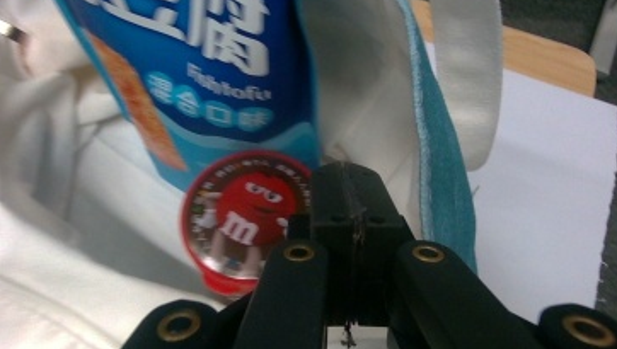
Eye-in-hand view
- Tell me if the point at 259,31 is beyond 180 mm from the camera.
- No
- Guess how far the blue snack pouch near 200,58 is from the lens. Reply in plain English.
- Depth: 138 mm.
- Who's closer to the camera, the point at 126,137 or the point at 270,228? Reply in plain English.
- The point at 270,228 is closest.
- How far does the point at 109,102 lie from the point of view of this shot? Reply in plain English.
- Depth: 259 mm.
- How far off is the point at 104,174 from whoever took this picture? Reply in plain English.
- 253 mm.
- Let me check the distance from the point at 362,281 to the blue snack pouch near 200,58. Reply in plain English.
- Around 102 mm, point to point.
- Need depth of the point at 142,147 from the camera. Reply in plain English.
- 266 mm, roughly.
